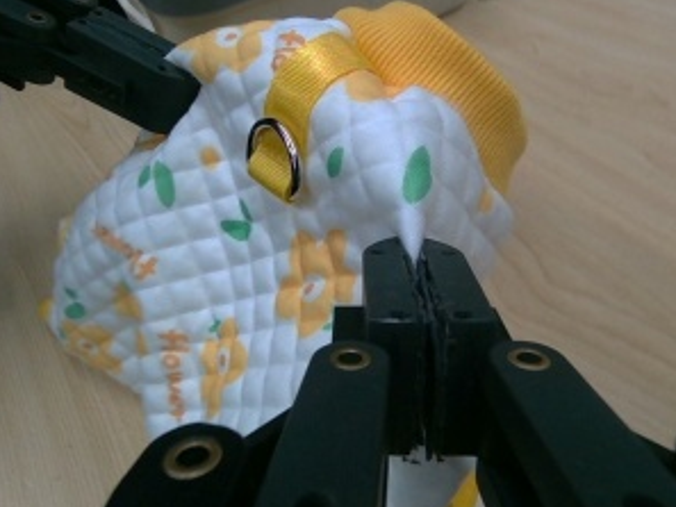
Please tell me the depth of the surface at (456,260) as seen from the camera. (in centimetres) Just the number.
9.9

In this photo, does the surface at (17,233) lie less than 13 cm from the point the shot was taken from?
nope

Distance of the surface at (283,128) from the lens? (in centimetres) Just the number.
14.1

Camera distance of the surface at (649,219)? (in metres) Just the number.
0.236

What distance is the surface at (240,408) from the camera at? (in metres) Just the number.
0.163

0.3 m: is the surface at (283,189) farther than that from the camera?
nope

